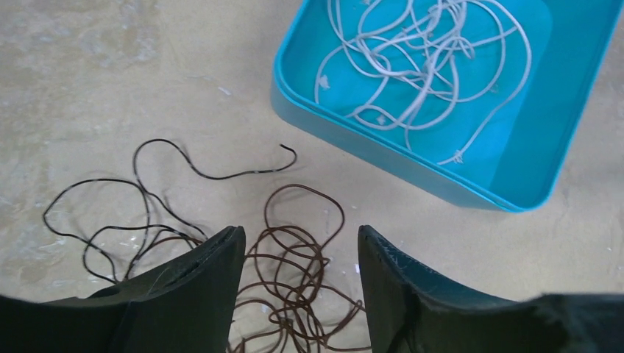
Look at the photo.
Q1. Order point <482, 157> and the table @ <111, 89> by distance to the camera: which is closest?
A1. the table @ <111, 89>

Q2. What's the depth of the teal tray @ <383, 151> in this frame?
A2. 7.5 inches

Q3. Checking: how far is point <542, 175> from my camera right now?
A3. 7.9 inches

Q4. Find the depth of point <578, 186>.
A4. 10.4 inches

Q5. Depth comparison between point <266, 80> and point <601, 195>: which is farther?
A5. point <601, 195>

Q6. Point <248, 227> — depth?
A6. 8.6 inches

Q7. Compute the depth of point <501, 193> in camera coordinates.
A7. 9.1 inches

